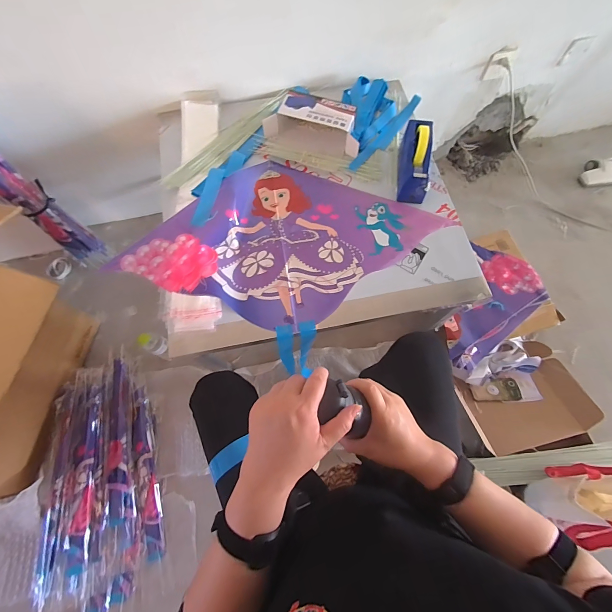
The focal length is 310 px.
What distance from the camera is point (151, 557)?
36.65 inches

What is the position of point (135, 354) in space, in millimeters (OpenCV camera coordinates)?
(-627, 178, 1152)

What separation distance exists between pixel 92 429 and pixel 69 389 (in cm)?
15.7

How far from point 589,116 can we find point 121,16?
1.822 m

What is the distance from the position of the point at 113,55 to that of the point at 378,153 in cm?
96.9

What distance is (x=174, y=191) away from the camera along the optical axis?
0.856 m

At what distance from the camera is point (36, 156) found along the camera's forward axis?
1.062 m

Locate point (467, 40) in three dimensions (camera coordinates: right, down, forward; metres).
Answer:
(0.502, -0.825, 0.975)

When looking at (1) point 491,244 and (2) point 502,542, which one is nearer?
(2) point 502,542

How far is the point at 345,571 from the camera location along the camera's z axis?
340 mm

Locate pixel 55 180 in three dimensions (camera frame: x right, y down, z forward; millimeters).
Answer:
(-905, -453, 1136)

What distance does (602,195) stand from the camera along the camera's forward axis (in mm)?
1313

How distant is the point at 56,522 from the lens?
3.002 ft

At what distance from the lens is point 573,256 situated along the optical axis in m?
1.202

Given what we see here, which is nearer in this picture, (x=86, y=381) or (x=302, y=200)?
(x=302, y=200)

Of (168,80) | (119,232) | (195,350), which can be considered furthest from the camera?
(119,232)

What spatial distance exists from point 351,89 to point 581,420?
1255 millimetres

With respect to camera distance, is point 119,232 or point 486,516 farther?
point 119,232

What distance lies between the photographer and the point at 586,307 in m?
1.152

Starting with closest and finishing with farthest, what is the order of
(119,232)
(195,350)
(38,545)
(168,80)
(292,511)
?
(292,511)
(195,350)
(38,545)
(168,80)
(119,232)

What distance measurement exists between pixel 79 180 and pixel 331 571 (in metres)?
1.451

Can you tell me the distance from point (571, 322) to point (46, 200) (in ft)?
6.135

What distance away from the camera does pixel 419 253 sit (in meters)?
0.803
